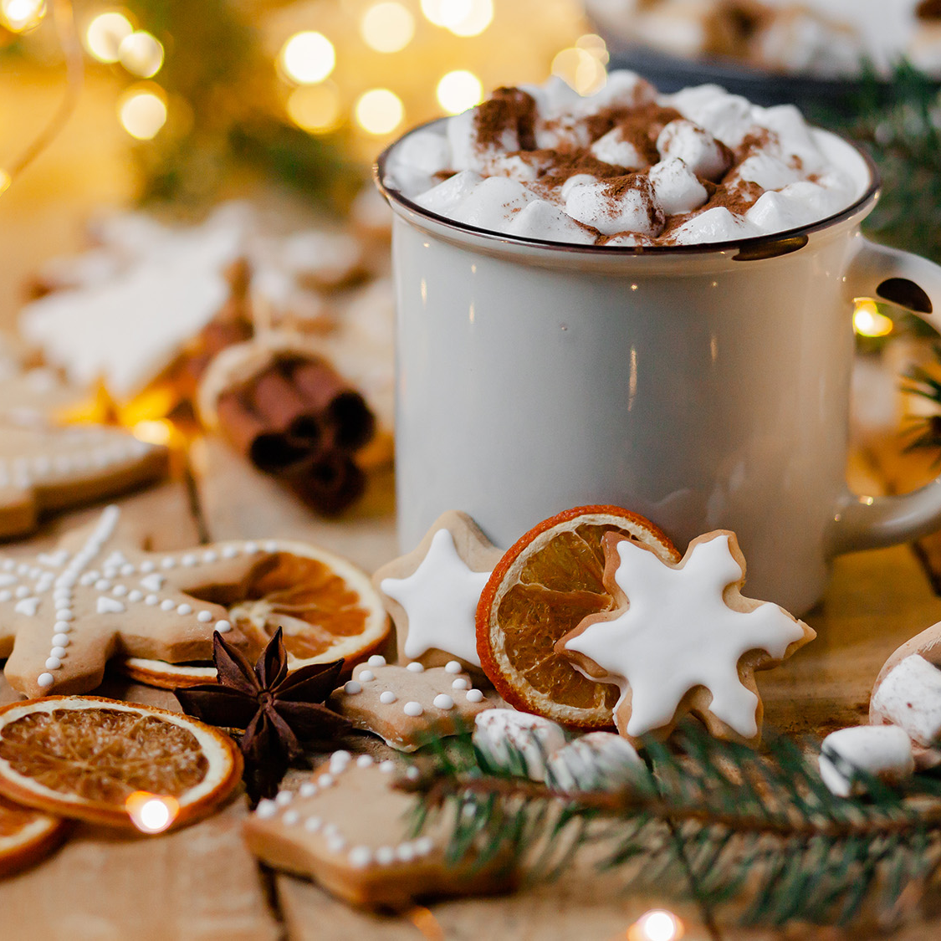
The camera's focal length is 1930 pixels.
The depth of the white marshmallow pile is 347 mm.
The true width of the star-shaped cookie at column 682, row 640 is 37 mm.
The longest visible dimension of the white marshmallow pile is 89 mm.
